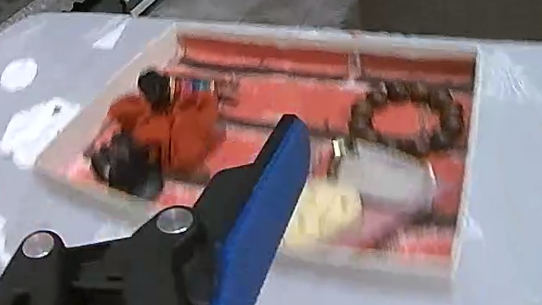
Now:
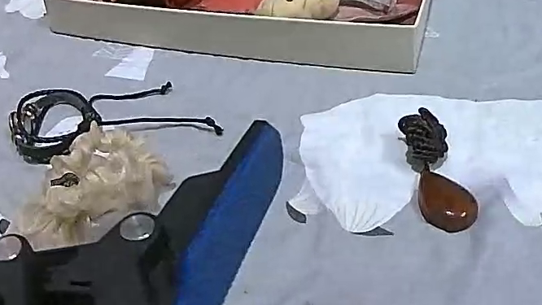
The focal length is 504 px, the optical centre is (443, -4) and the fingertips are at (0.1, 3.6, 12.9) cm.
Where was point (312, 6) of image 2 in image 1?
[330, 230]
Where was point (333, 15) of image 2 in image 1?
[355, 232]
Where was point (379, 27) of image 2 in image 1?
[411, 249]
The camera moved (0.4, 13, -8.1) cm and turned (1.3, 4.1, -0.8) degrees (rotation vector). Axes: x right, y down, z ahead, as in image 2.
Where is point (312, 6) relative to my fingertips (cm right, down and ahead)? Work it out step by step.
Match in image 1: (330, 230)
Lens distortion: too large to triangulate
Estimated depth ≈ 33.0 cm
Right of the camera ≈ -8.8 cm
Down from the camera ≈ 0.7 cm
From the fingertips = (right, down, depth) - fingertips = (-8.8, 0.7, 33.0) - (0.1, 3.6, 12.9) = (-8.9, -2.9, 20.1) cm
If I closed now, would that point be between the fingertips? no
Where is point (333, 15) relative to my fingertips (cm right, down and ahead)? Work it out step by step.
Match in image 1: (355, 232)
Lens distortion: too large to triangulate
Estimated depth ≈ 34.1 cm
Right of the camera ≈ -7.6 cm
Down from the camera ≈ 1.3 cm
From the fingertips = (right, down, depth) - fingertips = (-7.6, 1.3, 34.1) - (0.1, 3.6, 12.9) = (-7.7, -2.3, 21.2) cm
If I closed now, would that point be between the fingertips? no
